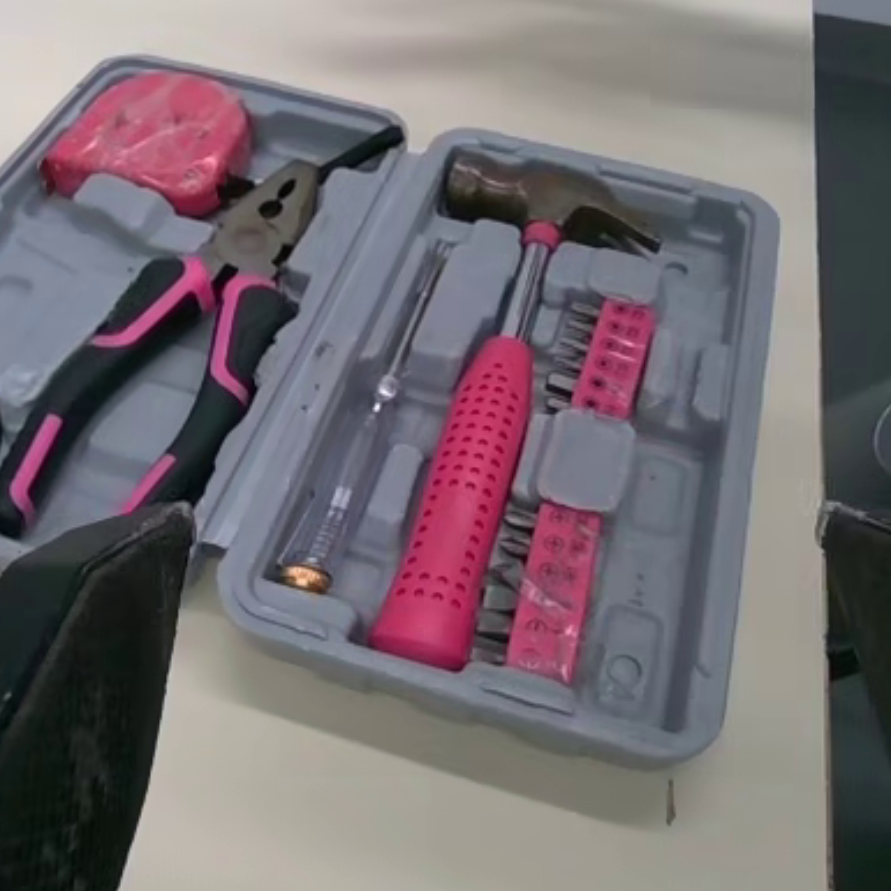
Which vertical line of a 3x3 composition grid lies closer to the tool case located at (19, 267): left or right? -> Left
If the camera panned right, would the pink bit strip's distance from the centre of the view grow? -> Yes
